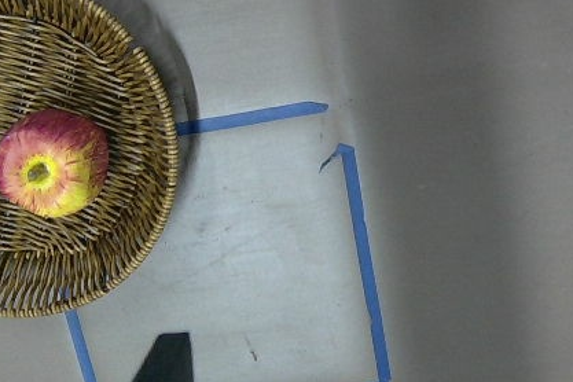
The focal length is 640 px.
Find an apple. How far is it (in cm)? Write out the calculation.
Location: (52, 155)
Edges: (3, 137), (101, 186)
Size in pixels = √((101 - 3)² + (186 - 137)²) = 110 px
True size ≈ 6.8 cm
Distance = focal length × true size / size in pixels = 640 × 6.8 / 110 = 39.6 cm
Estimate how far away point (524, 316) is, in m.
0.493
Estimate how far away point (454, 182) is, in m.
0.469
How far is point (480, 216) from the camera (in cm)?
47.5
